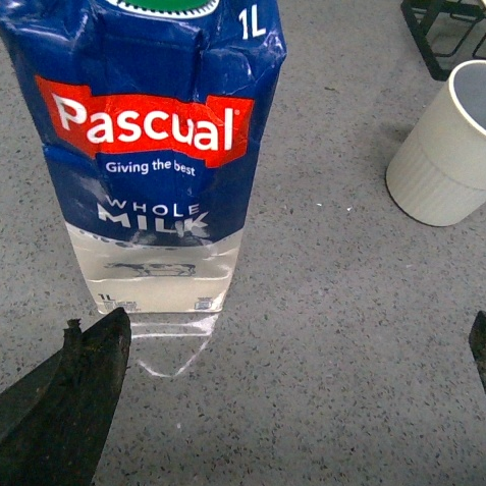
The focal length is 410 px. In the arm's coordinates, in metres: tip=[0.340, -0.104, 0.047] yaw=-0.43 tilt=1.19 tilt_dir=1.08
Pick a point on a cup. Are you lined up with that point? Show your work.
Cup: pixel (476, 160)
Going straight down, the gripper lands at: (227, 455)
Error right in the image: about 0.140 m
Error up in the image: about 0.159 m
Image right, in the arm's axes = (cos(yaw), sin(yaw)) = (cos(-0.43), sin(-0.43)) = (0.909, -0.417)
Image up, in the arm's axes = (-sin(yaw), cos(yaw)) = (0.417, 0.909)
Move = error right * image right + error up * image up = 0.140 * (0.909, -0.417) + 0.159 * (0.417, 0.909) = (0.194, 0.086) m
Goal = tip + move = (0.340, -0.104) + (0.194, 0.086) = (0.534, -0.018) m
Length of the move = sqrt(0.194^2 + 0.086^2) = 0.212 m
Lined up (within 0.02 m)? 0.212 >= 0.02, so no
